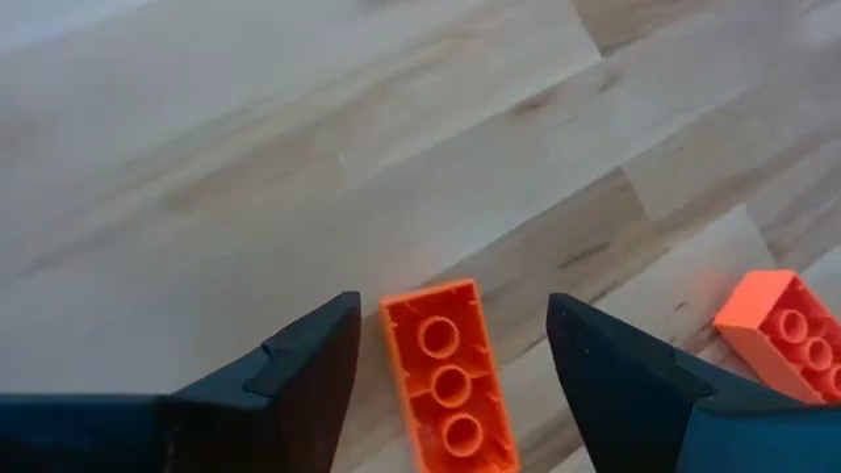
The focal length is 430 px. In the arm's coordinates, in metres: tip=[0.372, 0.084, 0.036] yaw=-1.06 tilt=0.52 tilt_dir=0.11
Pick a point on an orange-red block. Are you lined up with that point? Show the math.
Orange-red block: pixel (434, 319)
Going straight down, the gripper lands at: (435, 311)
Offset right in the image ≈ 0.000 m
Offset up in the image ≈ -0.002 m
Image right, in the arm's axes = (cos(yaw), sin(yaw)) = (cos(-1.06), sin(-1.06)) = (0.489, -0.872)
Image up, in the arm's axes = (-sin(yaw), cos(yaw)) = (0.872, 0.489)
Move = offset right × image right + offset up × image up = 0.000 × (0.489, -0.872) + (-0.002) × (0.872, 0.489) = (-0.002, -0.001) m
Goal = tip + move = (0.372, 0.084) + (-0.002, -0.001) = (0.370, 0.083) m
Distance to move = √((-0.002)² + (-0.001)²) = 0.002 m
Lined up (within 0.02 m)? 0.002 < 0.02, so yes
